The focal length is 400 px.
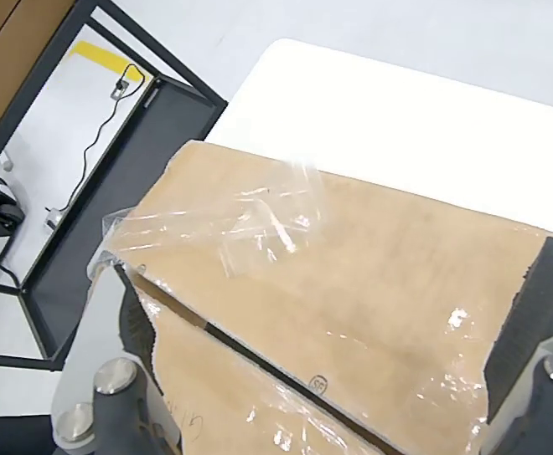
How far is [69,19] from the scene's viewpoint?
761mm

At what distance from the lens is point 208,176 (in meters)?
0.340

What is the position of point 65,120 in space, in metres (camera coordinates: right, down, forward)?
(-1.111, -0.547, 2.317)

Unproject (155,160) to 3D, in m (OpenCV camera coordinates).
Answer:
(-0.301, -0.157, 1.066)

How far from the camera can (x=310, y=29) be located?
1517mm

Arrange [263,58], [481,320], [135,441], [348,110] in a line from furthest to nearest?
[263,58]
[348,110]
[481,320]
[135,441]

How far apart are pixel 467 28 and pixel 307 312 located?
1225 mm

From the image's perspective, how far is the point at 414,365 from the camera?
18.9 cm

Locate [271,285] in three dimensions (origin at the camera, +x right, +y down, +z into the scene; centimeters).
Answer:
(-0.4, 3.9, 25.7)

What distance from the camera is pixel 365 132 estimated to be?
47.0 centimetres

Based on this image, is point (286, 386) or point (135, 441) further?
point (286, 386)

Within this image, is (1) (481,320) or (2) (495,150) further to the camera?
(2) (495,150)

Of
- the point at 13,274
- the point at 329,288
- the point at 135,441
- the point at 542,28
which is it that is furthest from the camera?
the point at 13,274

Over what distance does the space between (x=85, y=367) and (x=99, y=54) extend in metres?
2.699

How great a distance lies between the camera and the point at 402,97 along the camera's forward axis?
0.455 meters

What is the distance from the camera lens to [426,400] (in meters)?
0.179

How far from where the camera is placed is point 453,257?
198 millimetres

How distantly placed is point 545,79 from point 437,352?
1.058 m

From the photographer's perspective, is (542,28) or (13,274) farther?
(13,274)

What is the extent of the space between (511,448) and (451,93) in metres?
0.426

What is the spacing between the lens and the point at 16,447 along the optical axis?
2.989ft

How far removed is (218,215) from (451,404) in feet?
0.668

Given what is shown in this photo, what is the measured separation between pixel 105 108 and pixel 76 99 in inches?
13.68
